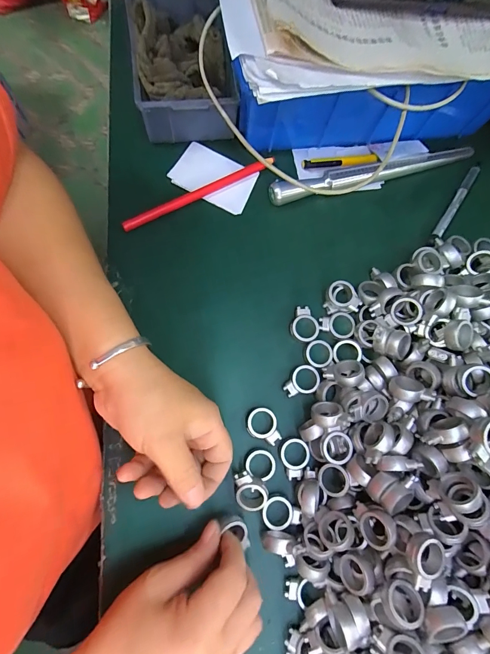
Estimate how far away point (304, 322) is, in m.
0.312
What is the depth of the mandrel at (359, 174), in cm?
34.1
